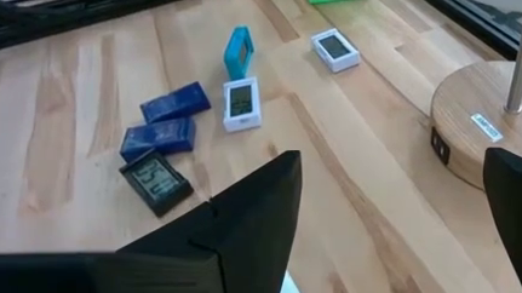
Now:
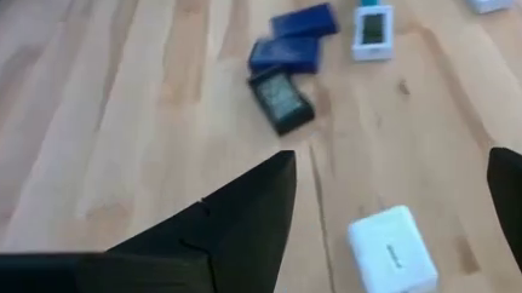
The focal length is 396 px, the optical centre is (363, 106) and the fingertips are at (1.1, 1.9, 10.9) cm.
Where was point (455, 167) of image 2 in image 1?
[323, 211]
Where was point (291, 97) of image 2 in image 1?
[167, 177]
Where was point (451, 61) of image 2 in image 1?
[313, 118]
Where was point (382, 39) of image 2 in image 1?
[250, 108]
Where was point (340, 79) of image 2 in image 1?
[214, 151]
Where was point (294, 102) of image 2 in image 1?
[171, 181]
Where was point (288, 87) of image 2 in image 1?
[164, 169]
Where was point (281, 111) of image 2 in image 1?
[158, 193]
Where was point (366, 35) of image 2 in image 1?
[233, 108]
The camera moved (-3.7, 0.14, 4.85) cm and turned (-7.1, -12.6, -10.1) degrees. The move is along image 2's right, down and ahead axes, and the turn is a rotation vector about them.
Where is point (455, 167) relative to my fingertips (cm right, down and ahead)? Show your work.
In image 1: (323, 211)
Lens distortion: small
Corrected for the turn = (323, 211) rotated by (7.1, 12.6, 10.1) degrees = (397, 159)
Shift in x = 397 - 455 = -58 px
Pixels from centre = 397 - 363 = 34 px
Depth = (focal length · move right - pixels from centre · move ahead) / shift = (396 · (-3.7) - 34 · 4.85) / (-58) = (-1465.2 - 164.9) / (-58) = -1630.1 / (-58) = 28.1 cm
Right of the camera = (x - centre x) · depth / focal length = (455 - 363) · 28.1 / 396 = 6.5 cm
Down from the camera = (y - centre y) · depth / focal length = (167 - 106) · 28.1 / 396 = 4.3 cm
Offset = (right, down, depth) - fingertips = (6.5, 4.3, 28.1) - (1.1, 1.9, 10.9) = (5.4, 2.4, 17.2) cm
Would the fingertips close on that exact spot? no
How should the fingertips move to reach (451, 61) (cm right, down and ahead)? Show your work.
In image 1: (313, 118)
Lens distortion: small
Corrected for the turn = (313, 118) rotated by (7.1, 12.6, 10.1) degrees = (403, 68)
Shift in x = 403 - 451 = -48 px
Pixels from centre = 403 - 363 = 40 px
Depth = (focal length · move right - pixels from centre · move ahead) / shift = (396 · (-3.7) - 40 · 4.85) / (-48) = (-1465.2 - 194) / (-48) = -1659.2 / (-48) = 34.6 cm
Right of the camera = (x - centre x) · depth / focal length = (451 - 363) · 34.6 / 396 = 7.7 cm
Down from the camera = (y - centre y) · depth / focal length = (61 - 106) · 34.6 / 396 = -3.9 cm
Offset = (right, down, depth) - fingertips = (7.7, -3.9, 34.6) - (1.1, 1.9, 10.9) = (6.6, -5.8, 23.7) cm
Would the fingertips close on that exact spot? no
